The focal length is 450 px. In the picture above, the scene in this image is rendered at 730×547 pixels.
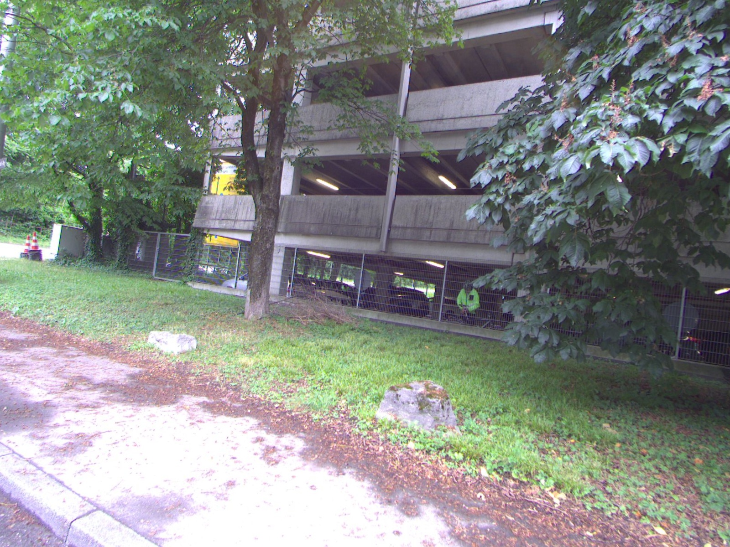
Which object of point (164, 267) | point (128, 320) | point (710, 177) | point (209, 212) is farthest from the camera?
point (164, 267)

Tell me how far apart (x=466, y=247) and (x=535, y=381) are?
5.88 metres

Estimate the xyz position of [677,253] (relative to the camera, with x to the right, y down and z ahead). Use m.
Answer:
(2.98, -0.19, 4.39)

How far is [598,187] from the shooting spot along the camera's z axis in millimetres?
3347

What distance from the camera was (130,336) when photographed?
22.7 feet

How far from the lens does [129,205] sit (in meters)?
17.8

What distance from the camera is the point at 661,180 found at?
3070 millimetres

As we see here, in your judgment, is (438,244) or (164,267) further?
(164,267)

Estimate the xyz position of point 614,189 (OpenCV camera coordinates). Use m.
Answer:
(1.49, -0.48, 2.74)

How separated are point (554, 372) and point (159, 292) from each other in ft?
33.8

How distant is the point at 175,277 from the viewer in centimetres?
2052

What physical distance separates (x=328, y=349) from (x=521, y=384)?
2845 millimetres

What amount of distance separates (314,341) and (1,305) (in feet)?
20.1

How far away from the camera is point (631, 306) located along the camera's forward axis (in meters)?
4.31

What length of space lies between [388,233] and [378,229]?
13.2 inches

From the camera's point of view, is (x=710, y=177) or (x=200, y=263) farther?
(x=200, y=263)

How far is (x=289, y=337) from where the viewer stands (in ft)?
24.9

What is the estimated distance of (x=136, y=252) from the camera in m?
22.2

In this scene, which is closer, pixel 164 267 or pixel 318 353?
pixel 318 353

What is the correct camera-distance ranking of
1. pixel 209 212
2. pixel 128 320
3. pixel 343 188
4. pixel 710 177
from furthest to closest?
pixel 343 188, pixel 209 212, pixel 128 320, pixel 710 177

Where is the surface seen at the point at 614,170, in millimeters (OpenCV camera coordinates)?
(1510, -603, 2794)

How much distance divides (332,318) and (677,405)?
19.5 ft

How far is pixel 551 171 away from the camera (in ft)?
9.45
